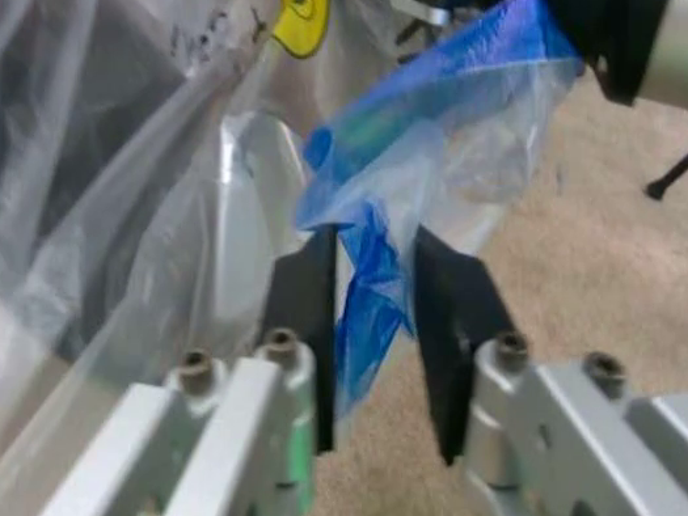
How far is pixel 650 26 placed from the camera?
6.71 inches

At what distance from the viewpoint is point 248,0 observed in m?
0.24

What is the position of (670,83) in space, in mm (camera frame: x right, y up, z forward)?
(136, 54, 177)

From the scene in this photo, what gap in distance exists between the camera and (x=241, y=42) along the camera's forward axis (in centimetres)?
22.7

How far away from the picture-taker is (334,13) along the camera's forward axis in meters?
0.26

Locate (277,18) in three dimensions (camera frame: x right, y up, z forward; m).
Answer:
(-0.038, 0.102, 0.239)

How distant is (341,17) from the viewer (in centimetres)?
25.7

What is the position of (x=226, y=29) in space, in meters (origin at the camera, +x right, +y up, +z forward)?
(-0.064, 0.094, 0.229)

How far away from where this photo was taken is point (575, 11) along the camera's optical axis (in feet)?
0.60

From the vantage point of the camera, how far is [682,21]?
0.17 m

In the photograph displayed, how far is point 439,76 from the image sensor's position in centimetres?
15.0

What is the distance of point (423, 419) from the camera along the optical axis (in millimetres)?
515

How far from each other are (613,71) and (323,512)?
388mm

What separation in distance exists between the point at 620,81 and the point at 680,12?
0.03 metres
